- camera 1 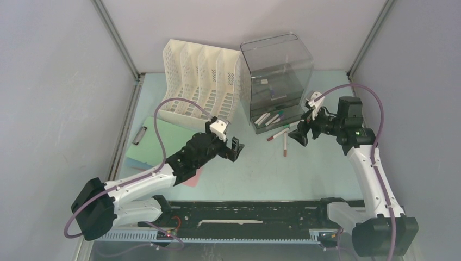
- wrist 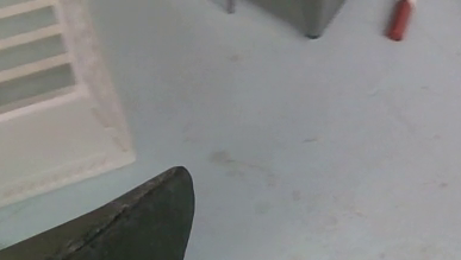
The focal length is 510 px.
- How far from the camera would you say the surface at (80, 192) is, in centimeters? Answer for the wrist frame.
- Approx. 32.2 centimetres
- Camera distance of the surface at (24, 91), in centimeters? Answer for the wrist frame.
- Approx. 34.9 centimetres
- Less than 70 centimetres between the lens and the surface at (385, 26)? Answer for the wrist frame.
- Yes
